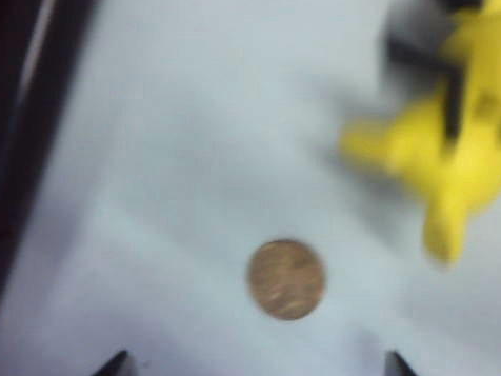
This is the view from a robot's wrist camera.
The range from the camera to the coin @ <286, 274> is 118 millimeters.
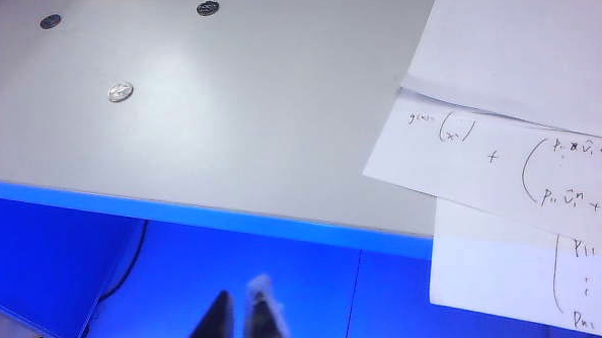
The range from the camera to the silver coin @ <121, 91> is 340 millimeters.
